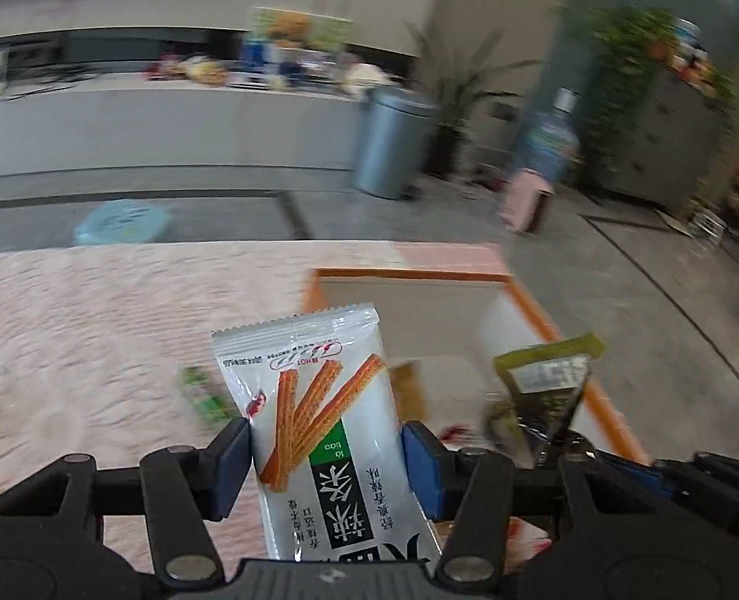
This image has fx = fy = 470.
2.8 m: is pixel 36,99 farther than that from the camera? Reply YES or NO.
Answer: NO
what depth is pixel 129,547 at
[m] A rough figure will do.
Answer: The camera is 0.27 m from pixel 129,547.
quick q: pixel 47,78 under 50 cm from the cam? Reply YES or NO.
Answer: NO
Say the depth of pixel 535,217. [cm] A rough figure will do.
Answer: Depth: 179 cm.
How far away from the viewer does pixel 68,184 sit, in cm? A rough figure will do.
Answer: Approximately 134 cm.
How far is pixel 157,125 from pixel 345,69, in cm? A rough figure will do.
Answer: Around 77 cm, point to point.
